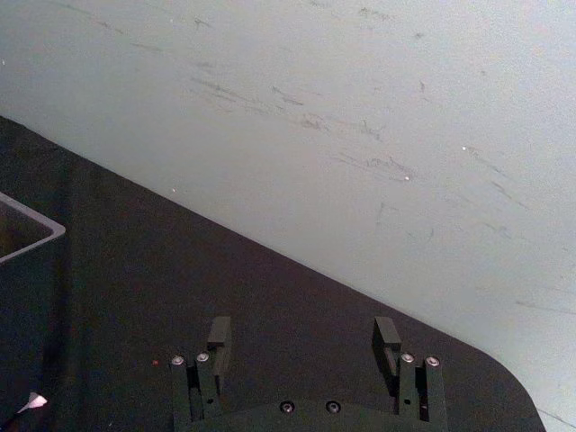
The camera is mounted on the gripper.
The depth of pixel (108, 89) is 45.5 centimetres.
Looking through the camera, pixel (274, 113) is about 40.8 centimetres away.
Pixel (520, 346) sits 43.1 centimetres from the camera.
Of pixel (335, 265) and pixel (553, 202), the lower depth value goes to pixel (553, 202).
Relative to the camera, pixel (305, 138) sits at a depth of 40.9 centimetres.
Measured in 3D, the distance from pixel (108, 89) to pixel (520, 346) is 61.1 centimetres.
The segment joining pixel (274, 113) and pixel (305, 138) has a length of 4.6 centimetres.
